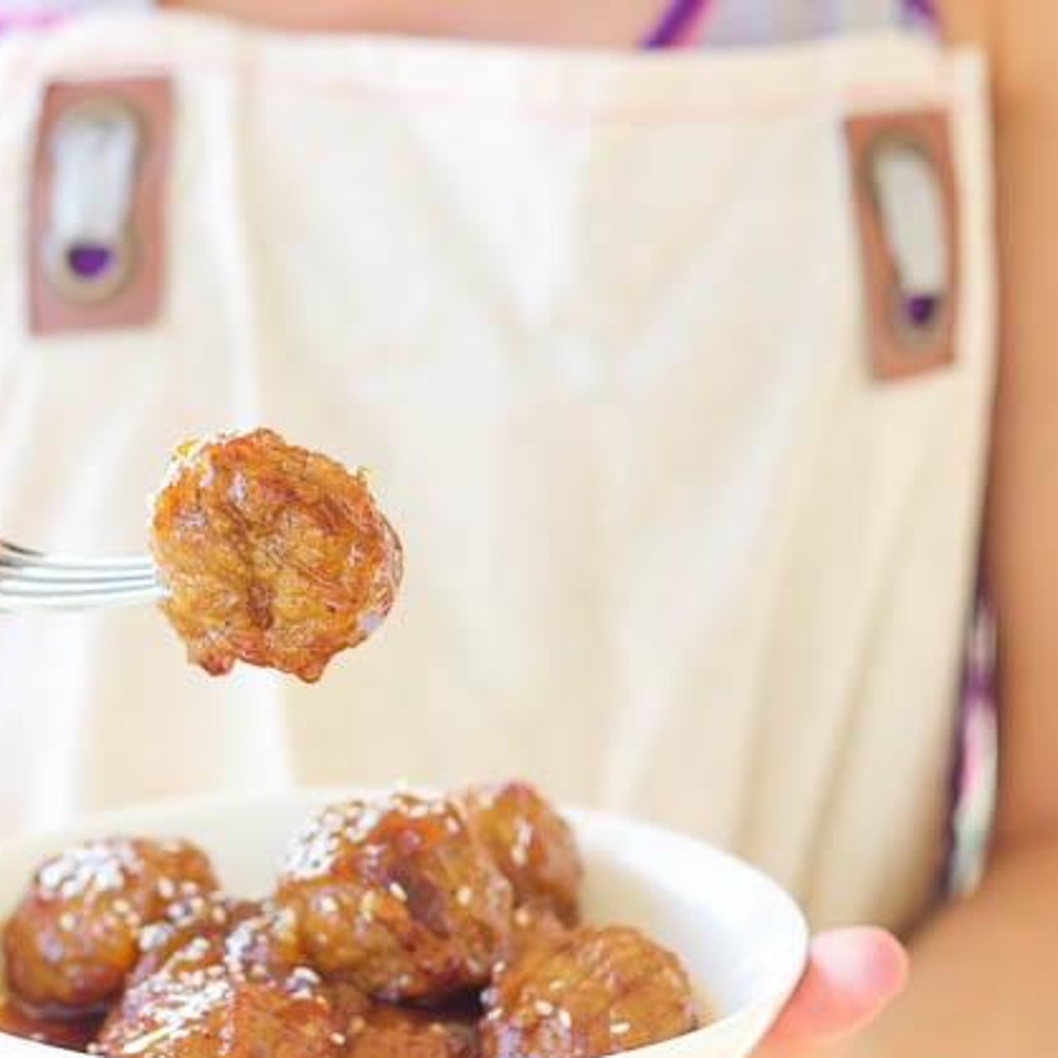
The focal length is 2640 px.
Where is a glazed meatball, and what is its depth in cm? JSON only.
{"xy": [269, 555], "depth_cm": 50.9}
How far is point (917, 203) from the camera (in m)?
0.711
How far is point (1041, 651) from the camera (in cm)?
73.3
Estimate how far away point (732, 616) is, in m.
0.711
